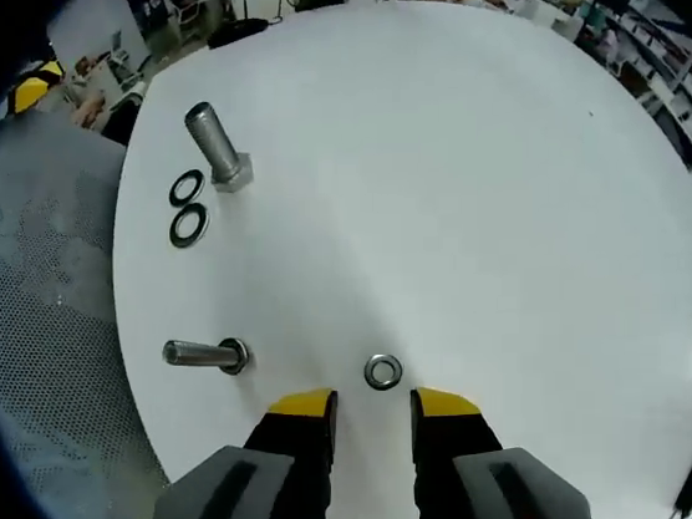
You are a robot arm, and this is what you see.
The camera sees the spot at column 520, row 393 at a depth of 0.117 m.
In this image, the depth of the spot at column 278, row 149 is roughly 0.189 m.
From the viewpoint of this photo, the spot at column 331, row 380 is 0.129 m away.
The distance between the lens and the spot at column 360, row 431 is 0.118 m.
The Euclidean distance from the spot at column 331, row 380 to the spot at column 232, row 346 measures 0.057 m.
